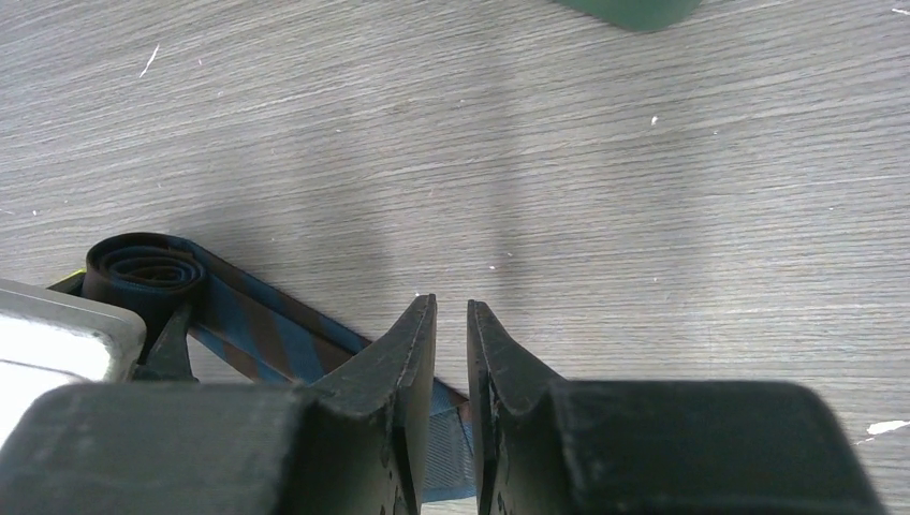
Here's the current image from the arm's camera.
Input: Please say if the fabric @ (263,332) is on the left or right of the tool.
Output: Left, no doubt.
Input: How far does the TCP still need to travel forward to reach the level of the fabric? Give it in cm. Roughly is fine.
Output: About 6 cm, forward only.
